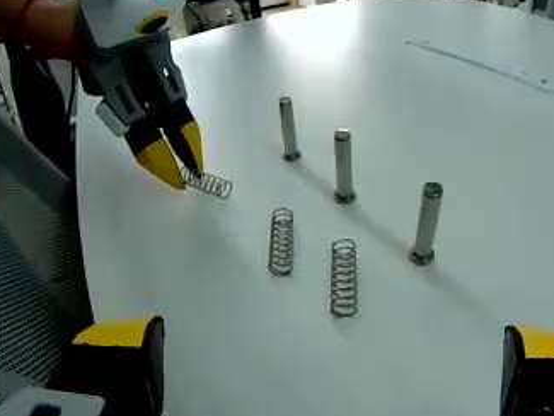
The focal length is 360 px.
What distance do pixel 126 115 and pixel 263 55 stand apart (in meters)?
0.40

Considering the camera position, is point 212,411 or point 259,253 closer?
point 212,411

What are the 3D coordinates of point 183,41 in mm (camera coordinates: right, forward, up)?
(-230, 764, 379)

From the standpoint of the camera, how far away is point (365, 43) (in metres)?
0.58

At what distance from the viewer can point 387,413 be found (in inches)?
6.12

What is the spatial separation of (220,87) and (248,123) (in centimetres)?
13.4

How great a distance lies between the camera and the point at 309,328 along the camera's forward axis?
20.2cm

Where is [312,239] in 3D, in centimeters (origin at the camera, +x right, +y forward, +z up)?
(2.5, 25.5, -2.3)

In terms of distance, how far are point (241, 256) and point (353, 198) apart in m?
0.10

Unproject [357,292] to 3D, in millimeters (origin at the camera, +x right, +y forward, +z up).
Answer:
(47, 212, -52)

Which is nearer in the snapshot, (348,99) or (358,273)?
(358,273)

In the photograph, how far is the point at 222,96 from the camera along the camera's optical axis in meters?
0.47

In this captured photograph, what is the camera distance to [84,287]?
279mm

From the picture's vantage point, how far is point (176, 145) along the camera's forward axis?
0.30 metres

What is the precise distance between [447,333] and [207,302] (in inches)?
5.76

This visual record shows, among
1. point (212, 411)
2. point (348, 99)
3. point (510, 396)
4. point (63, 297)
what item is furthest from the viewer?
point (348, 99)

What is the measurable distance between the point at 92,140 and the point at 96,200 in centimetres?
14.3

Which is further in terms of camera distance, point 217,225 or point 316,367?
point 217,225

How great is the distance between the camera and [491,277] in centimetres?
20.2

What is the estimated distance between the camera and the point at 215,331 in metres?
0.21

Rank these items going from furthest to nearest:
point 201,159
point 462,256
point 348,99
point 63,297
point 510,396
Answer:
point 348,99 > point 201,159 > point 63,297 > point 462,256 > point 510,396

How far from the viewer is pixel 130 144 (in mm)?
269

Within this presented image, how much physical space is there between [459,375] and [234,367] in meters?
0.12
